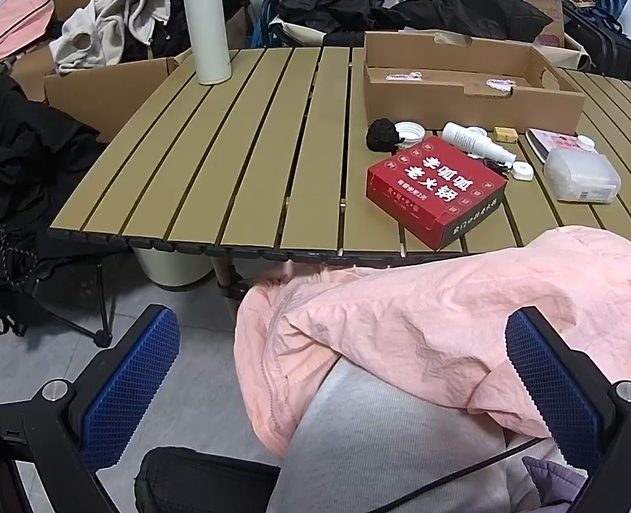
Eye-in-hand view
Relative to the camera, the red printed carton at column 435, row 188 sits at a depth of 35.0 cm.
In camera coordinates, the open shallow brown cardboard box at column 470, row 92 has a depth of 42.7 cm.
From the lens, the black fuzzy ball at column 383, row 133 is about 42.2 cm away.
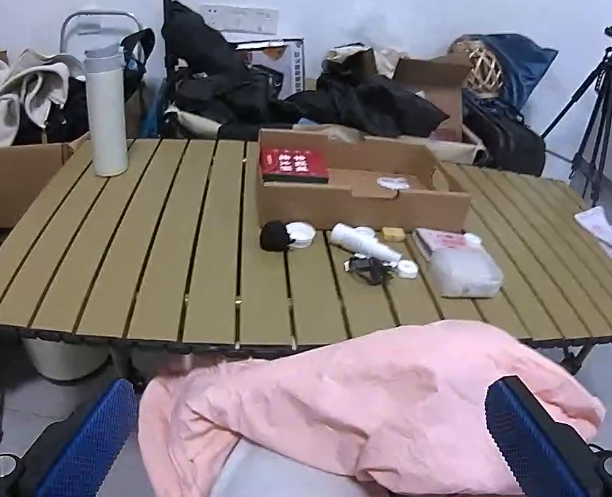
Relative to the camera, the round white tin at column 303, row 234 sits at a depth of 54.3 cm.
In camera coordinates, the slatted table at column 148, row 261 has a depth of 48.0 cm.
From the lens, point column 607, row 84 is about 105.0 cm away.
